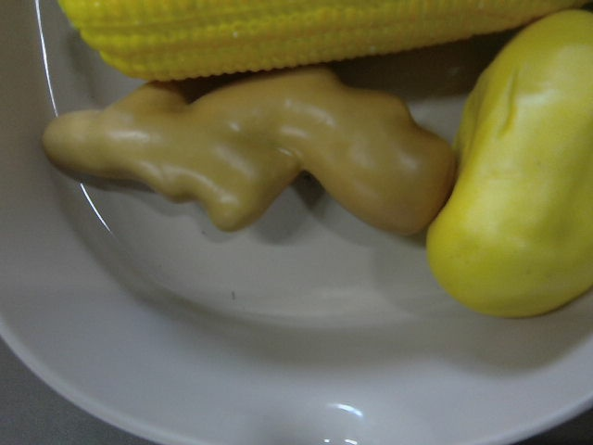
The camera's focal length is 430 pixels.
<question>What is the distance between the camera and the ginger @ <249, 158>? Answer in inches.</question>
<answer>5.1</answer>
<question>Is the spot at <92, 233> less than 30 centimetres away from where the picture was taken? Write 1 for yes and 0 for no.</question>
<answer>1</answer>
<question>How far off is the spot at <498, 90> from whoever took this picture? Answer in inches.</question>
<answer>4.6</answer>
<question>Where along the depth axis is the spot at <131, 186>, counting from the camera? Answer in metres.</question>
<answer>0.163</answer>
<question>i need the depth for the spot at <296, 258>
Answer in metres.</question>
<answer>0.163</answer>
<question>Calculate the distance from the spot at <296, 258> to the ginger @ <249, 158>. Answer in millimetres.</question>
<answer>49</answer>
